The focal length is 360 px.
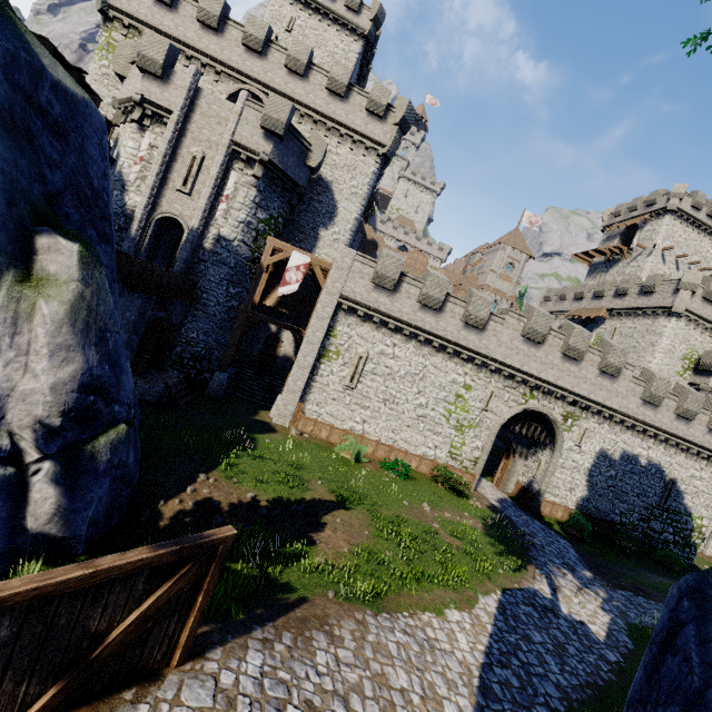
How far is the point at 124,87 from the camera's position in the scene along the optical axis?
21.1 m

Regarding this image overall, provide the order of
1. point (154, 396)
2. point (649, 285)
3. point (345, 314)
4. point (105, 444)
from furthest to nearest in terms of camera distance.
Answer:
point (649, 285) → point (345, 314) → point (154, 396) → point (105, 444)

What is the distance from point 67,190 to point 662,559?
119 ft

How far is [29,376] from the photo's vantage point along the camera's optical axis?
264 inches

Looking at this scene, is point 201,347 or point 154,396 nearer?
point 154,396

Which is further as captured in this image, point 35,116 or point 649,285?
point 649,285

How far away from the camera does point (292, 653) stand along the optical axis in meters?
6.02

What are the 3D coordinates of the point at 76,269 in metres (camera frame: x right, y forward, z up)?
(-5.95, 7.57, 1.83)

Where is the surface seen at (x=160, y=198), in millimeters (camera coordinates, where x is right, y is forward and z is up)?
(-11320, 20641, 9127)

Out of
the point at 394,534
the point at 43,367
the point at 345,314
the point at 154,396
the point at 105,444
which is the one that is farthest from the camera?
the point at 345,314

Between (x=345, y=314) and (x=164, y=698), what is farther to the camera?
(x=345, y=314)

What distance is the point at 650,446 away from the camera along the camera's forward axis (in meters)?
25.1

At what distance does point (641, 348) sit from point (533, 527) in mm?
25487

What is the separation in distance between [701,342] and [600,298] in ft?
34.6

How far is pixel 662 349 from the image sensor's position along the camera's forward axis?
3344 cm

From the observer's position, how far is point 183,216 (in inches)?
823

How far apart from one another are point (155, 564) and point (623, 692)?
42.4 ft

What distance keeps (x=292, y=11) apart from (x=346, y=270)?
111 feet

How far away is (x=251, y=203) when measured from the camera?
21.7 m

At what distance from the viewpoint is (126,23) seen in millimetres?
22797

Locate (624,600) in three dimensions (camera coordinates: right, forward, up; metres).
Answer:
(11.63, 15.41, -10.57)

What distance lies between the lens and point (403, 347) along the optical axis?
21656mm

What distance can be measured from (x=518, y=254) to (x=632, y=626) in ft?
204
